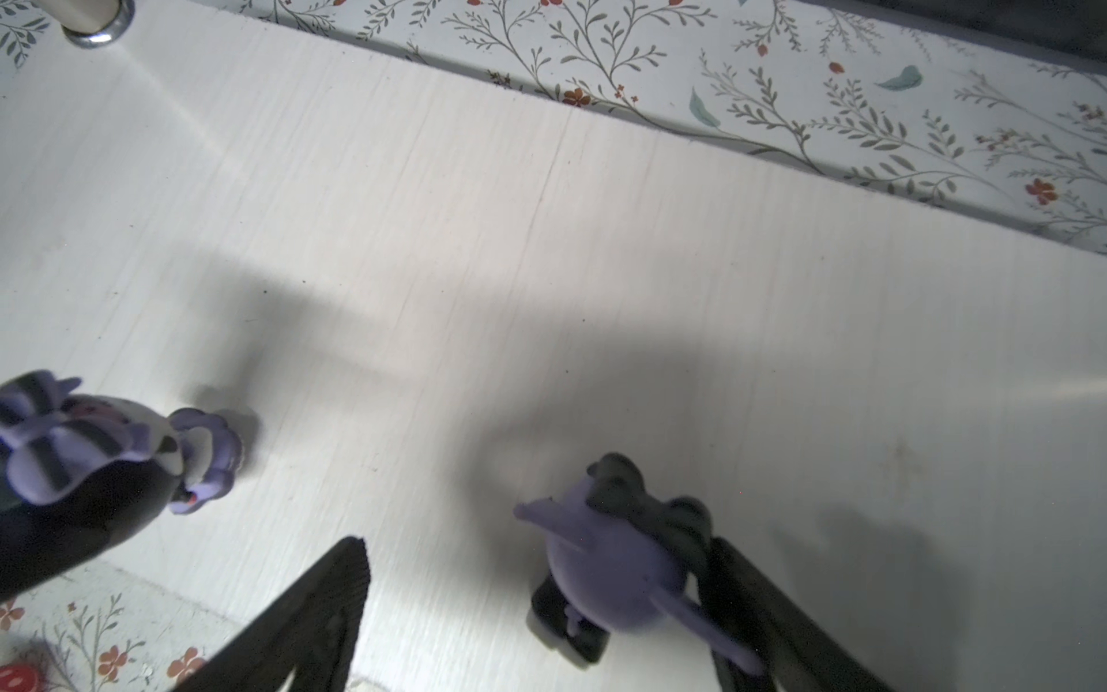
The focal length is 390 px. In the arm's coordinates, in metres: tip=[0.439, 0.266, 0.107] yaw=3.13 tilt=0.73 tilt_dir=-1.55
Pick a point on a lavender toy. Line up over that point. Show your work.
Lavender toy: at (628, 544)
Going straight down, the gripper lands at: (532, 533)
Error right in the image ≈ 0.023 m
Error up in the image ≈ 0.005 m (measured in the arm's xy plane; from this camera angle, the point appears below the landing spot)
Image right, in the arm's axes = (cos(yaw), sin(yaw)) = (cos(3.13), sin(3.13)) = (-1.000, 0.012)
Image up, in the arm's axes = (-sin(yaw), cos(yaw)) = (-0.012, -1.000)
Move = error right · image right + error up · image up = 0.023 · (-1.000, 0.012) + 0.005 · (-0.012, -1.000) = (-0.023, -0.005) m
Target = tip + move = (0.439, 0.266) + (-0.023, -0.005) = (0.416, 0.261) m
Length of the move = √((-0.023)² + (-0.005)²) = 0.024 m
Lined up already (within 0.02 m)? 0.024 ≥ 0.02, so no
